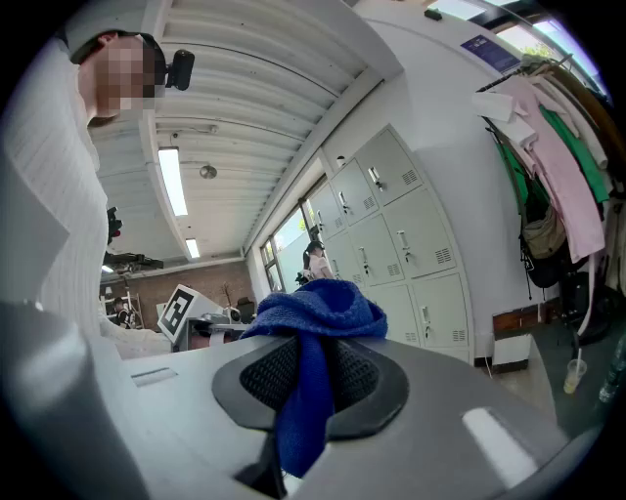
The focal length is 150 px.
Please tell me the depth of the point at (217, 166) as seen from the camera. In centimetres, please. The point at (217, 166) sits about 167.3 centimetres away.
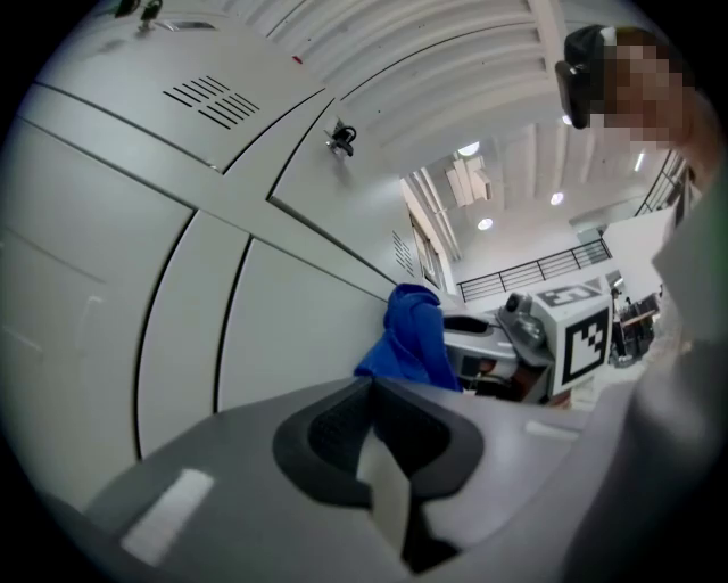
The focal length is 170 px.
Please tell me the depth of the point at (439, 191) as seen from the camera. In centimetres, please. The point at (439, 191) sits about 401.0 centimetres away.
